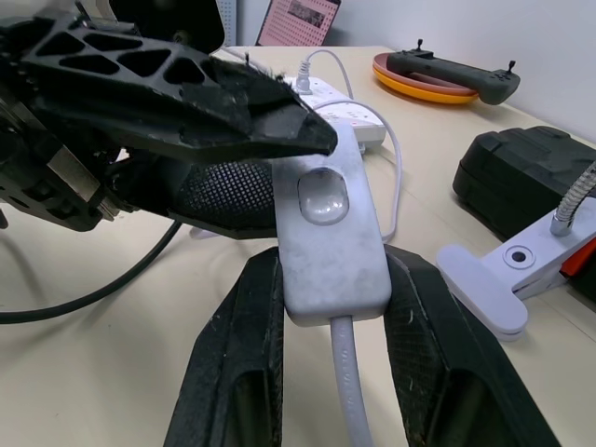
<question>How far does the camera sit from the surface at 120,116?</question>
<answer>7.7 centimetres</answer>
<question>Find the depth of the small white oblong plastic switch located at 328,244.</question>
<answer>8.6 centimetres</answer>
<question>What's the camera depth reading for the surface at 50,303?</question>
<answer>21.4 centimetres</answer>
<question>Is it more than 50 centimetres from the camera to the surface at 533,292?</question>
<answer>No</answer>
